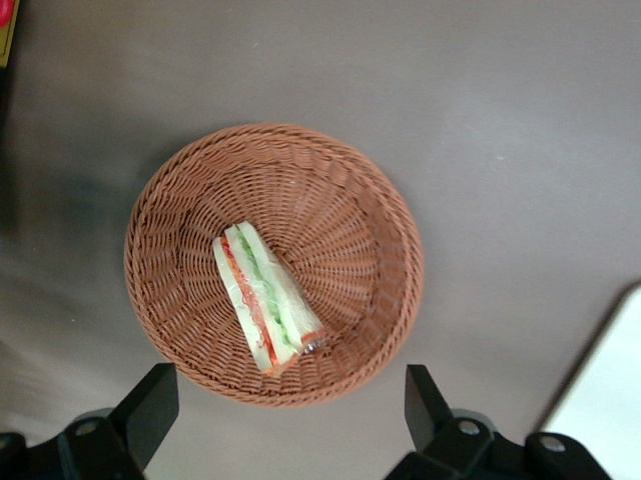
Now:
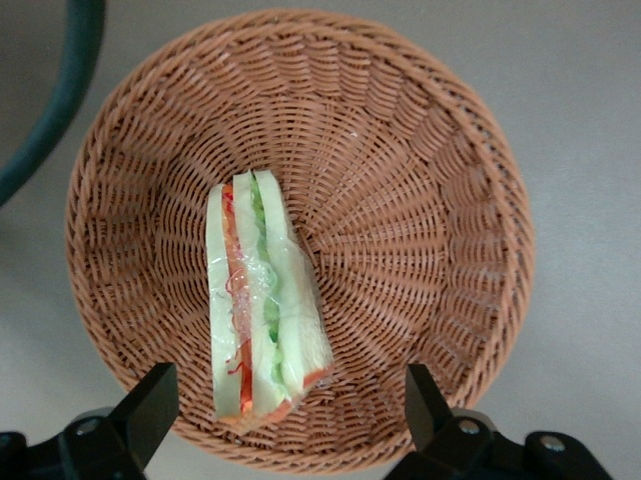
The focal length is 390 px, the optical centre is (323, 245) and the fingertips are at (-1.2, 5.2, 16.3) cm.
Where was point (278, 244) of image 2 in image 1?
[265, 267]
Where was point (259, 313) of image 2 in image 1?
[266, 311]
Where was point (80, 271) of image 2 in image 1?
[140, 296]
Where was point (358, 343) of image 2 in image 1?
[335, 310]
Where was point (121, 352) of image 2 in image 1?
[171, 346]
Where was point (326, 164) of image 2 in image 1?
[280, 205]
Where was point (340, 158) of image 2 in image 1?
[289, 200]
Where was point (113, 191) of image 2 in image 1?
[152, 241]
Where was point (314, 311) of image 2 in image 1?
[299, 299]
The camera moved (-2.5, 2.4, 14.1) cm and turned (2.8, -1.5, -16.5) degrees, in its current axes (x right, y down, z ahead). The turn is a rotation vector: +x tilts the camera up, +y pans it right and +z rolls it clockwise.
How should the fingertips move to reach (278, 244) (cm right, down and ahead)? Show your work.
Match in image 1: (265, 267)
Lens distortion: small
Without the rotation = (265, 267) rotated by (-2.8, 1.5, 16.5) degrees = (269, 270)
Disparity in y = 270 - 244 = 26 px
Pixels from centre = 270 - 245 = 25 px
Depth = (focal length * move down - pixels from centre * move ahead) / disparity = (390 * 2.4 - 25 * 14.1) / 26 = (936 - 352.5) / 26 = 583.5 / 26 = 22.4 cm
Right of the camera = (x - centre x) * depth / focal length = (278 - 323) * 22.4 / 390 = -2.6 cm
Down from the camera = (y - centre y) * depth / focal length = (244 - 245) * 22.4 / 390 = -0.1 cm
Offset = (right, down, depth) - fingertips = (-2.6, -0.1, 22.4) - (-1.2, 5.2, 16.3) = (-1.4, -5.3, 6.1) cm
Between the fingers? no
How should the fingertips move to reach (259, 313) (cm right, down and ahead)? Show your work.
Match in image 1: (266, 311)
Lens distortion: small
Without the rotation = (266, 311) rotated by (-2.8, 1.5, 16.5) degrees = (257, 313)
Disparity in x = 257 - 259 = -2 px, too small to triangulate
Depth ≈ 19.6 cm
Right of the camera = (x - centre x) * depth / focal length = (259 - 323) * 19.6 / 390 = -3.2 cm
Down from the camera = (y - centre y) * depth / focal length = (313 - 245) * 19.6 / 390 = 3.4 cm
Offset = (right, down, depth) - fingertips = (-3.2, 3.4, 19.6) - (-1.2, 5.2, 16.3) = (-2.0, -1.8, 3.3) cm
Between the fingers? no
